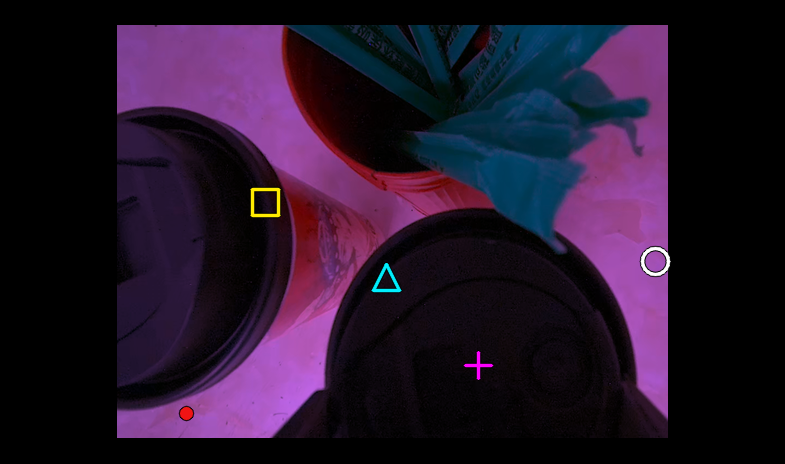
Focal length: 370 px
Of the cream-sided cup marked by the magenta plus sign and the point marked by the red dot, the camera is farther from the point marked by the red dot.
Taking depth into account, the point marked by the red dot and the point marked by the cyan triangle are 29.0 cm apart.
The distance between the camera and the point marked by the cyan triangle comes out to 10.3 cm.
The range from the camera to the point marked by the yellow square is 12.3 cm.
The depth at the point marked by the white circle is 23.8 cm.
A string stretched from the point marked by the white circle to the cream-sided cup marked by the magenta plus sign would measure 22.3 cm.
